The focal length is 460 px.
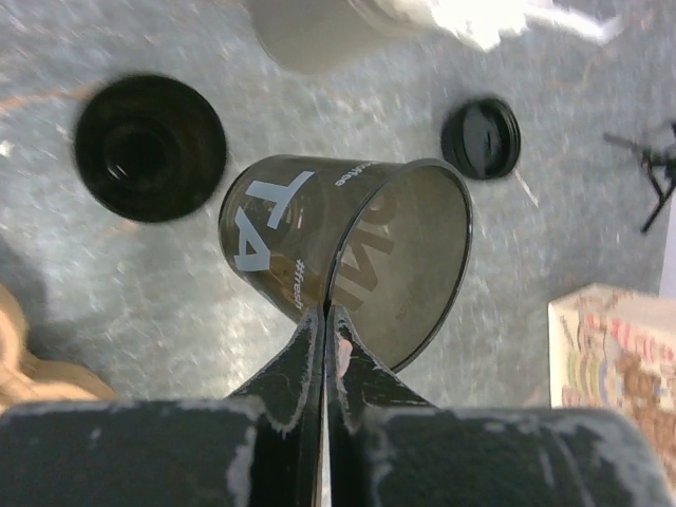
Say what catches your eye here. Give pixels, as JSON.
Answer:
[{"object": "tilted black cup", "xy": [346, 254]}]

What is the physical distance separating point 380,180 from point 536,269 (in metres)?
0.530

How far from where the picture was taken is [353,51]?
13.75 inches

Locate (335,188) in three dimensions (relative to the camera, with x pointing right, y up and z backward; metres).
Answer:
(-0.001, 0.022, -0.153)

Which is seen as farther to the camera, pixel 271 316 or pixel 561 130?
pixel 561 130

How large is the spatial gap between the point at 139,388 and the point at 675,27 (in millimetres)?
892

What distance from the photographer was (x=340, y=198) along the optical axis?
5.86 inches

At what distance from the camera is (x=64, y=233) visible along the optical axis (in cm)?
33.6

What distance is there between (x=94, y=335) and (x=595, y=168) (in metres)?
0.656

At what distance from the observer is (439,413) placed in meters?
0.033

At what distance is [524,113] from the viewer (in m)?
0.563

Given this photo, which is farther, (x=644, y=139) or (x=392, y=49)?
(x=644, y=139)

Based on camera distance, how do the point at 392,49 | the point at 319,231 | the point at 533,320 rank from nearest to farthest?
1. the point at 319,231
2. the point at 392,49
3. the point at 533,320

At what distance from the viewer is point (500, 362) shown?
0.599 metres

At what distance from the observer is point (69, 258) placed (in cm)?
33.9

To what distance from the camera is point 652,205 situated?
73.6 centimetres

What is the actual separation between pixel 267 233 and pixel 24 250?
25.3 cm

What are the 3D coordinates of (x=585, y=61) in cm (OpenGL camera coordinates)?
(33.0, 25.6, -60.9)
